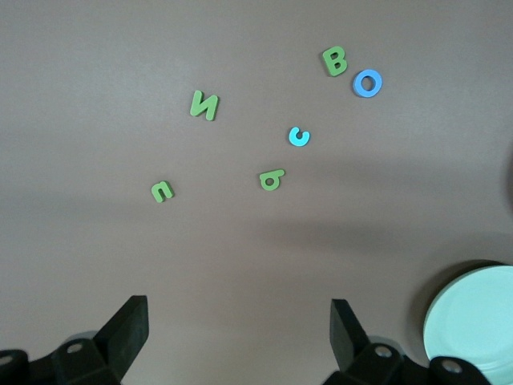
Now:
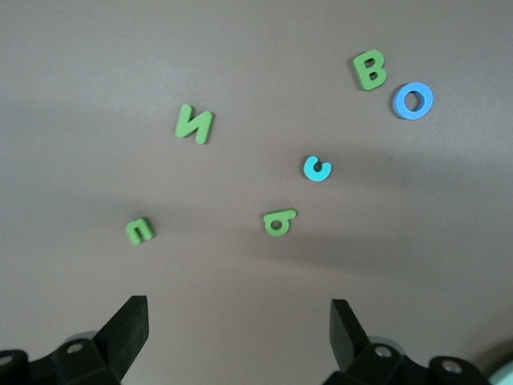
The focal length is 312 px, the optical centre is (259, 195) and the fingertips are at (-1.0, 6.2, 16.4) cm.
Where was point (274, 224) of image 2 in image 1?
[268, 181]
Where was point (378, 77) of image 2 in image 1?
[341, 66]
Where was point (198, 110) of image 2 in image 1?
[207, 94]
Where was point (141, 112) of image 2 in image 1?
[162, 98]
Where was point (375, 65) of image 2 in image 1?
[338, 57]
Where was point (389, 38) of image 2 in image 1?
[347, 37]
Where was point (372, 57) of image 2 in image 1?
[336, 51]
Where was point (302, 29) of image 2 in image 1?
[284, 31]
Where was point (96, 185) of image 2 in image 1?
[127, 156]
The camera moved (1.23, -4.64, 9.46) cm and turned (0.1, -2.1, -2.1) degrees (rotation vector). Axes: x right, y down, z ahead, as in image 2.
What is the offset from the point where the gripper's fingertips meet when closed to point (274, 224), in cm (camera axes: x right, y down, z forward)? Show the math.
Match in image 1: (268, 181)
Lens distortion: small
Corrected for the turn = (268, 181) rotated by (-0.1, 2.1, 2.1) degrees = (280, 182)
Disparity in y = 182 - 224 = -42 px
Pixels from centre = 182 - 195 = -13 px
Depth = (focal length * move down - pixels from centre * move ahead) / disparity = (312 * (-4.64) - (-13) * 9.46) / (-42) = (-1447.68 - (-122.98)) / (-42) = -1324.7 / (-42) = 31.5 cm
Right of the camera = (x - centre x) * depth / focal length = (274 - 259) * 31.5 / 312 = 1.5 cm
Down from the camera = (y - centre y) * depth / focal length = (224 - 195) * 31.5 / 312 = 2.9 cm
From the fingertips = (right, down, depth) - fingertips = (1.5, 2.9, 31.5) - (-1.0, 6.2, 16.4) = (2.5, -3.3, 15.1) cm
Is that point where the fingertips would close? no
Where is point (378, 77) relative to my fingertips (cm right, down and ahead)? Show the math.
Match in image 1: (341, 66)
Lens distortion: small
Corrected for the turn = (341, 66) rotated by (-0.1, 2.1, 2.1) degrees = (358, 69)
Disparity in x = 358 - 378 = -20 px
Pixels from centre = 358 - 259 = 99 px
Depth = (focal length * move right - pixels from centre * move ahead) / disparity = (312 * 1.23 - 99 * 9.46) / (-20) = (383.76 - 936.54) / (-20) = -552.78 / (-20) = 27.6 cm
Right of the camera: about 10.7 cm
Down from the camera: about -10.6 cm
From the fingertips = (right, down, depth) - fingertips = (10.7, -10.6, 27.6) - (-1.0, 6.2, 16.4) = (11.7, -16.8, 11.2) cm
Is that point where the fingertips would close? no
